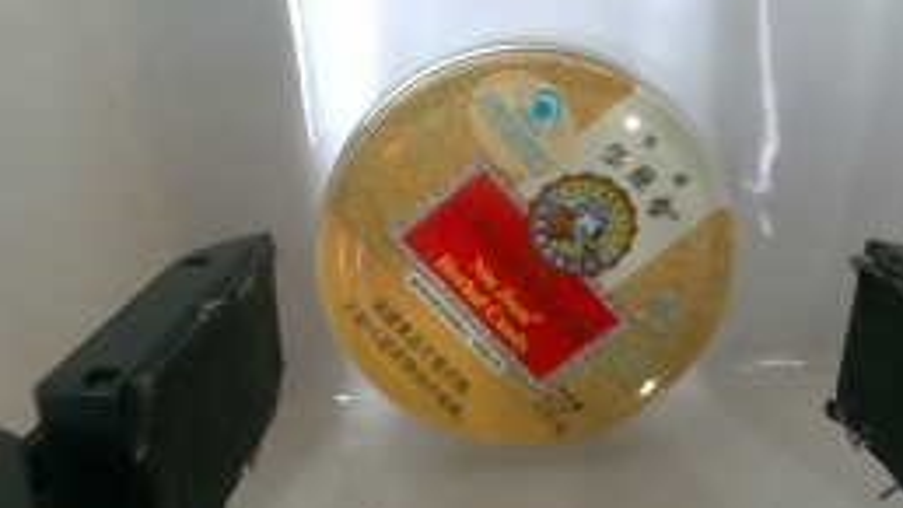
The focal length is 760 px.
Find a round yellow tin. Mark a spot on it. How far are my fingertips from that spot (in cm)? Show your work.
Where the fingertips would meet: at (545, 292), depth ≈ 11.2 cm
Round yellow tin: at (526, 239), depth ≈ 12.2 cm
Ahead = object depth − fingertip depth = 12.2 − 11.2 = 1.0 cm
Right of the fingertips ≈ -0.2 cm
Down from the fingertips ≈ -0.8 cm
Total distance = √(ahead² + right² + down²) = √(1.0² + (-0.2)² + (-0.8)²) = 1.3 cm
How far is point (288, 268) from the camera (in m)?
0.156
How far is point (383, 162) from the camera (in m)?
0.117
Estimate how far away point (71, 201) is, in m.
0.150
